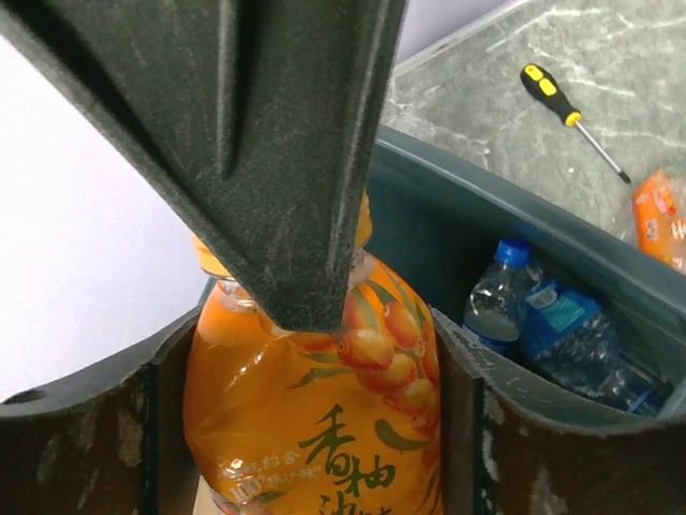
What's the distance from my viewpoint to point (88,340), in centimetres?
61.1 cm.
How much farther from the camera is point (446,143) than point (601,112), in centimetres?
15.6 cm behind.
Which is farther out, point (215,114) or point (680,137)?
Point (680,137) is further.
what depth is point (363,468) at
Give it in centimetres.
I'd say 10.0 cm.
What distance is point (361,37) from the camera at, in centimetres?
That's 6.7 cm.
Point (88,340) from point (680,137), distance, in centimetres?
Close to 73.3 cm.
